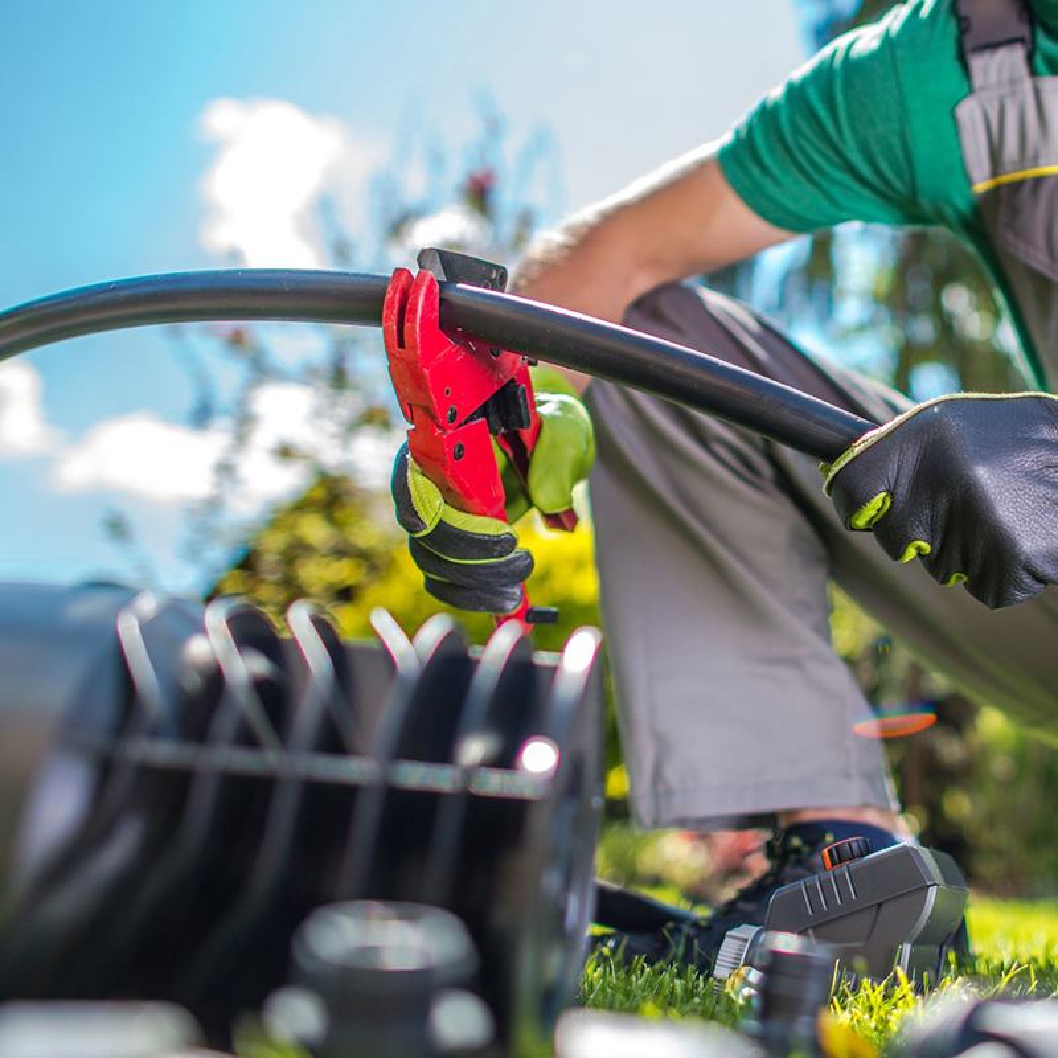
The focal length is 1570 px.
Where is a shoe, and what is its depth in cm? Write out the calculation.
Location: (735, 910)
Edge pixels: (624, 963), (876, 828)
Size in pixels = √((876 - 624)² + (963 - 828)²) = 286 px
True size ≈ 18.0 cm
Distance = focal length × true size / size in pixels = 1570 × 18.0 / 286 = 98.8 cm
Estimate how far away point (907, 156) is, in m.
1.142
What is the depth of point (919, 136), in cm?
112.4
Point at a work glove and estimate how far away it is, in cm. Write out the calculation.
Location: (486, 541)
Edge pixels: (425, 583), (589, 417)
Size in pixels = √((589 - 425)² + (583 - 417)²) = 233 px
True size ≈ 13.8 cm
Distance = focal length × true size / size in pixels = 1570 × 13.8 / 233 = 93.0 cm
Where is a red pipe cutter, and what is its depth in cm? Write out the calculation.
Location: (462, 396)
Edge pixels: (419, 255), (536, 623)
Size in pixels = √((536 - 419)² + (623 - 255)²) = 386 px
True size ≈ 21.0 cm
Distance = focal length × true size / size in pixels = 1570 × 21.0 / 386 = 85.4 cm
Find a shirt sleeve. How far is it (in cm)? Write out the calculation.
Location: (828, 143)
Edge pixels: (770, 222), (892, 40)
Size in pixels = √((892 - 770)² + (222 - 40)²) = 219 px
True size ≈ 16.5 cm
Distance = focal length × true size / size in pixels = 1570 × 16.5 / 219 = 118.3 cm
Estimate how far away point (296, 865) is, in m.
0.722
